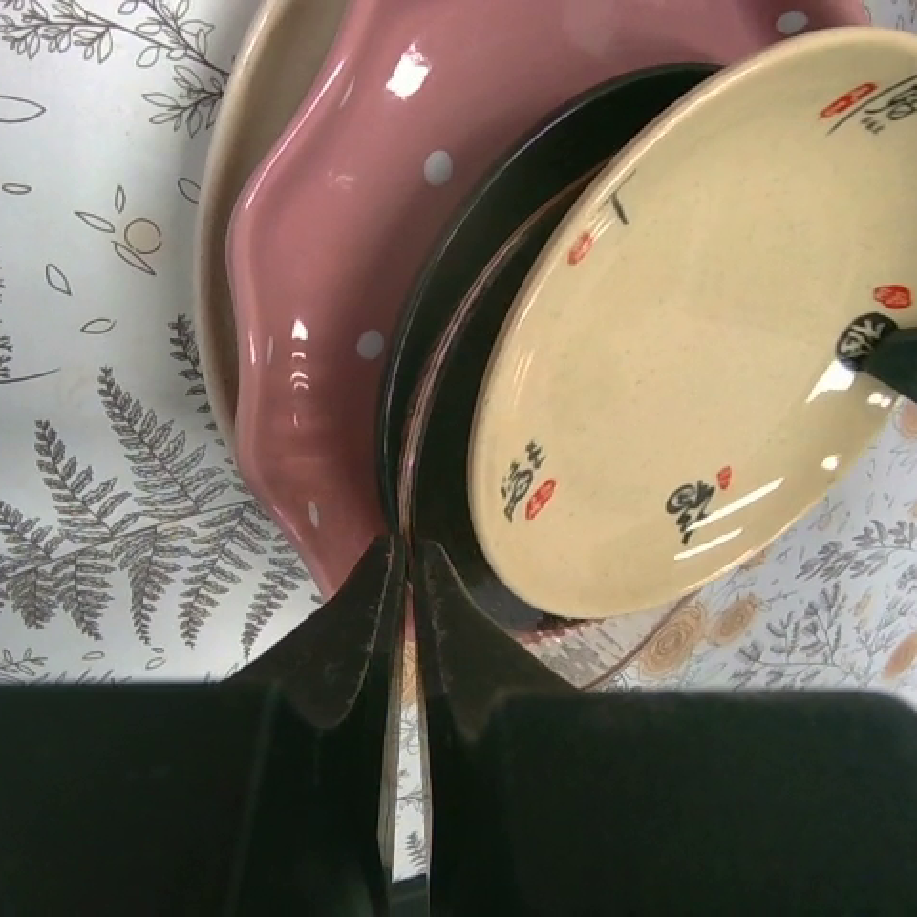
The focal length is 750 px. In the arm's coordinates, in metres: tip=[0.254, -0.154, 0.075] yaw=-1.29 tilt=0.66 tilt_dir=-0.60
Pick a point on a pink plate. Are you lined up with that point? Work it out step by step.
Pink plate: pixel (426, 86)
Going straight down, the gripper lands at: (340, 490)
Gap right in the image: about 0.028 m
Gap up in the image: about 0.083 m
Image right, in the arm's axes = (cos(yaw), sin(yaw)) = (cos(-1.29), sin(-1.29)) = (0.277, -0.961)
Image up, in the arm's axes = (-sin(yaw), cos(yaw)) = (0.961, 0.277)
Move = gap right * image right + gap up * image up = 0.028 * (0.277, -0.961) + 0.083 * (0.961, 0.277) = (0.088, -0.004) m
New position = tip + move = (0.254, -0.154) + (0.088, -0.004) = (0.342, -0.158) m
Distance to move = sqrt(0.088^2 + (-0.004)^2) = 0.088 m
Lined up (within 0.02 m)? 0.088 >= 0.02, so no
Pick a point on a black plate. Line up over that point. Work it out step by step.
Black plate: pixel (597, 123)
Going straight down, the gripper lands at: (340, 490)
Gap right in the image: about 0.056 m
Gap up in the image: about 0.076 m
Image right, in the arm's axes = (cos(yaw), sin(yaw)) = (cos(-1.29), sin(-1.29)) = (0.277, -0.961)
Image up, in the arm's axes = (-sin(yaw), cos(yaw)) = (0.961, 0.277)
Move = gap right * image right + gap up * image up = 0.056 * (0.277, -0.961) + 0.076 * (0.961, 0.277) = (0.089, -0.033) m
New position = tip + move = (0.254, -0.154) + (0.089, -0.033) = (0.343, -0.187) m
Distance to move = sqrt(0.089^2 + (-0.033)^2) = 0.095 m
Lined up to begin with (within 0.02 m)? 0.095 >= 0.02, so no
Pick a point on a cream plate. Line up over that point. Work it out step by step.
Cream plate: pixel (679, 400)
Going straight down, the gripper lands at: (340, 490)
Gap right in the image: about 0.098 m
Gap up in the image: about 0.006 m
Image right, in the arm's axes = (cos(yaw), sin(yaw)) = (cos(-1.29), sin(-1.29)) = (0.277, -0.961)
Image up, in the arm's axes = (-sin(yaw), cos(yaw)) = (0.961, 0.277)
Move = gap right * image right + gap up * image up = 0.098 * (0.277, -0.961) + 0.006 * (0.961, 0.277) = (0.033, -0.093) m
New position = tip + move = (0.254, -0.154) + (0.033, -0.093) = (0.287, -0.247) m
Distance to move = sqrt(0.033^2 + (-0.093)^2) = 0.099 m
Lined up to begin with (within 0.02 m)? 0.099 >= 0.02, so no
